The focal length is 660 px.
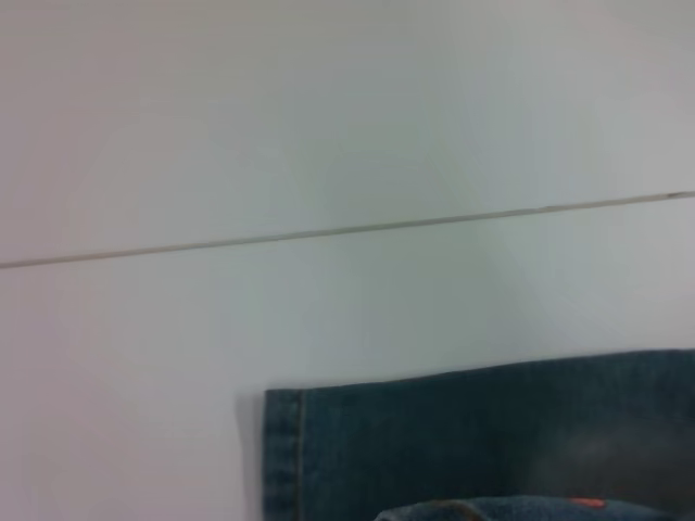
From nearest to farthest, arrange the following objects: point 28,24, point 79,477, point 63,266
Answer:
1. point 79,477
2. point 63,266
3. point 28,24

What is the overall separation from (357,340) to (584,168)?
23.6 centimetres

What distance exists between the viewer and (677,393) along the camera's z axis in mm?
360

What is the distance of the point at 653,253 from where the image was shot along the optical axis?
1.436 ft

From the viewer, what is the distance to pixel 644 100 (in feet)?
1.792

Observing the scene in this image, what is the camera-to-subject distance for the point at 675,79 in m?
0.579

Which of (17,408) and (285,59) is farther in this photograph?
(285,59)

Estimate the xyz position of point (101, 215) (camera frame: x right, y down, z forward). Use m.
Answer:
(-0.127, -0.026, 0.354)

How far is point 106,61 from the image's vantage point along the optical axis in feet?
1.397

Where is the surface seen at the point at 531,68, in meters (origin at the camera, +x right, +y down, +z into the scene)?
(0.154, -0.157, 0.536)

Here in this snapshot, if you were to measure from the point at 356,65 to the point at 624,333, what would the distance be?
26.0 cm

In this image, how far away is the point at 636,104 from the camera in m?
0.540

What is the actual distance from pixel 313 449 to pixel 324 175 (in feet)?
0.585

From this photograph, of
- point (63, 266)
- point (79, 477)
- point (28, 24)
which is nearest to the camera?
point (79, 477)

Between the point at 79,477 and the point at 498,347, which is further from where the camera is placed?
the point at 498,347

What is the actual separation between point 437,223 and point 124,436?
22.0 centimetres

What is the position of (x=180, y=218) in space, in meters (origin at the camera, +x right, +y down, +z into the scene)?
(-0.088, -0.025, 0.365)

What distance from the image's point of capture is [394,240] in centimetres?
39.3

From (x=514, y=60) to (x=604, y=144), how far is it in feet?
0.338

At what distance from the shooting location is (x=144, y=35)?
1.476 feet

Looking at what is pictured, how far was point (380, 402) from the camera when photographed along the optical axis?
1.056 feet

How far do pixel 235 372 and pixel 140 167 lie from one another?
0.140 meters
